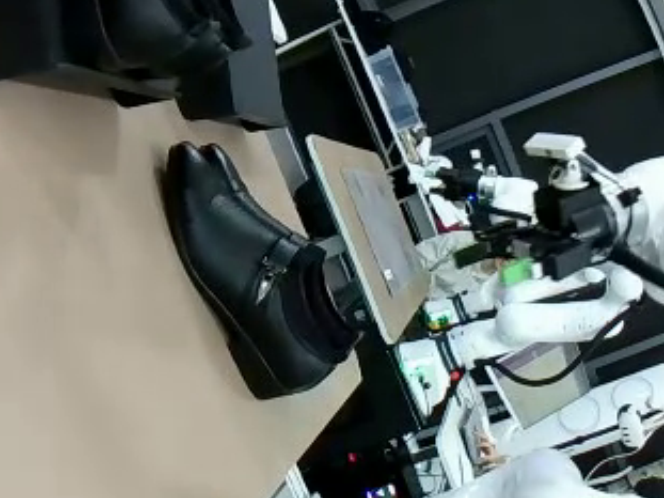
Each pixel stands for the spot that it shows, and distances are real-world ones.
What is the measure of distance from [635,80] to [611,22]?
397 mm

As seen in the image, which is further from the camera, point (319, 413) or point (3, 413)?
point (319, 413)

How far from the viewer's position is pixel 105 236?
599 mm

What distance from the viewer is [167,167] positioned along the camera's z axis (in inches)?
30.20

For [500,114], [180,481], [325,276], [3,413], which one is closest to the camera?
[3,413]

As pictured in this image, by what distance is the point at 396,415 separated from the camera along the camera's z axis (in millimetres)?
2009

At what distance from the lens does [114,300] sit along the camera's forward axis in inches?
22.76

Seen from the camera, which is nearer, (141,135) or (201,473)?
(201,473)

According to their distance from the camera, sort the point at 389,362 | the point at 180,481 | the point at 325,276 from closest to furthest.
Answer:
the point at 180,481 → the point at 325,276 → the point at 389,362

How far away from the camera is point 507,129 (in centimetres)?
477.2

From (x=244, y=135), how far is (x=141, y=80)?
450 mm

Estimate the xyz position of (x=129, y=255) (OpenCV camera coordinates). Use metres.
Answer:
(-0.167, 0.004, 0.624)

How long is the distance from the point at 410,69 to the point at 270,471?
4.492 metres

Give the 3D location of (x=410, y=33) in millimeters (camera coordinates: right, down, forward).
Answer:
(509, -1422, 4938)

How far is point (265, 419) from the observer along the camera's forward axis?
2.493 feet

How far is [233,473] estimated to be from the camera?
0.648m

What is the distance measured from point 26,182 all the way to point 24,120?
0.057 m

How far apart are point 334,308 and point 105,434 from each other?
1.144 ft

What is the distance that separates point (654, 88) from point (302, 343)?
14.408 feet

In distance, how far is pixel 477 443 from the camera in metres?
2.578

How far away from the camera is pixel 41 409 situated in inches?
17.37

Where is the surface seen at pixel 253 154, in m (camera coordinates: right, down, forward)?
(-0.111, -0.133, 1.080)
